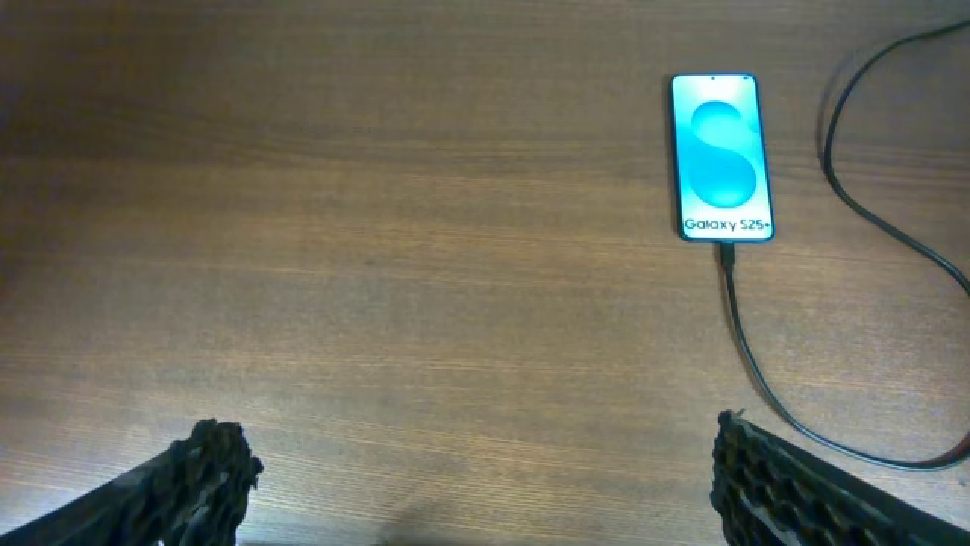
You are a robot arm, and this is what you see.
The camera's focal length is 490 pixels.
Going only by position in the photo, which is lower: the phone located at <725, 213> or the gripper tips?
the gripper tips
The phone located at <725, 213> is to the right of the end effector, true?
yes
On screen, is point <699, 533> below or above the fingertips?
below
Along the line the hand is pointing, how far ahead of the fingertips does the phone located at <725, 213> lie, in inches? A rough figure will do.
12
